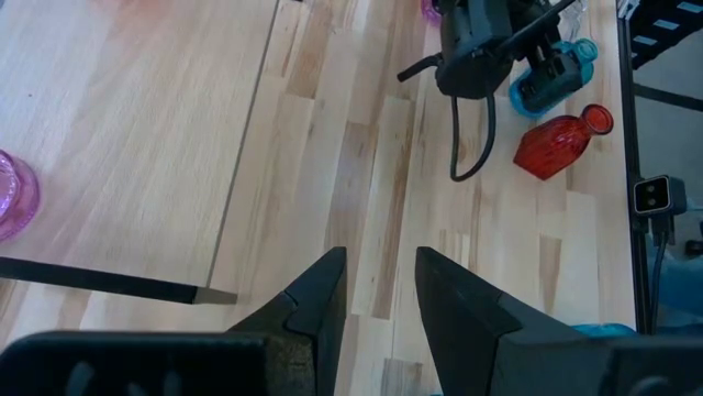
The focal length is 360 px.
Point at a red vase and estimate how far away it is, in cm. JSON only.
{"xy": [555, 142], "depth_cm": 42.4}
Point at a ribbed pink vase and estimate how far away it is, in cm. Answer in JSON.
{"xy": [18, 177], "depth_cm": 22.6}
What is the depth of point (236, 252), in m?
0.392
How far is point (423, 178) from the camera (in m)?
0.450
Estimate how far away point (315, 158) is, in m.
0.435
